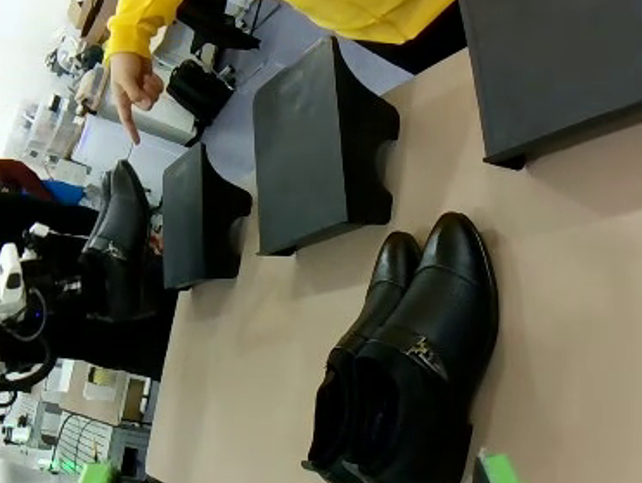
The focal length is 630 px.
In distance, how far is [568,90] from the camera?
465 mm

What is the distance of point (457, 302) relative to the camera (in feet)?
1.777

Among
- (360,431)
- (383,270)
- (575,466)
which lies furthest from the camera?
(383,270)

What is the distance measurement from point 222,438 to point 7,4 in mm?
5130

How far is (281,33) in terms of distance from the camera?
155.95 inches

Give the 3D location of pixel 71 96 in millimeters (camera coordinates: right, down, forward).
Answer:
(-2047, -1246, 4848)

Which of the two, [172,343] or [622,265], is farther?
[172,343]

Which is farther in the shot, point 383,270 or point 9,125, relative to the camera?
point 9,125

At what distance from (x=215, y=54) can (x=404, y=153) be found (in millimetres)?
4286

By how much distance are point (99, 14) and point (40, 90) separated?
1508mm

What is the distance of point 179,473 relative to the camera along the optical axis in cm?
102.7

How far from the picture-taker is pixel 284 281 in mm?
916

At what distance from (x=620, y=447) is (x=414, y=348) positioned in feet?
0.619

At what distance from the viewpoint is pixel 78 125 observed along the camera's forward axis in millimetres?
4785

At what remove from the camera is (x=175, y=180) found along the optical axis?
1173 mm

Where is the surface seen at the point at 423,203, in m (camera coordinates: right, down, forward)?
(0.115, -0.043, 0.697)

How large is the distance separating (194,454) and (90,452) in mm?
1477

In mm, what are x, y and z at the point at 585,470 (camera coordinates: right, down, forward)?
(202, 166, 420)

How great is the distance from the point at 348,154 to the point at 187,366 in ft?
1.974

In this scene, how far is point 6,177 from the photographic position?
4.458 m

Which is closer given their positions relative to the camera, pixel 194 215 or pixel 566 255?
pixel 566 255

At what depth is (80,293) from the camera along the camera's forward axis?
3.258ft

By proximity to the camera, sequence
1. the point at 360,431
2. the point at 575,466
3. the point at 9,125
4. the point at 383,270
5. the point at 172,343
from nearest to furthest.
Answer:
the point at 575,466 < the point at 360,431 < the point at 383,270 < the point at 172,343 < the point at 9,125
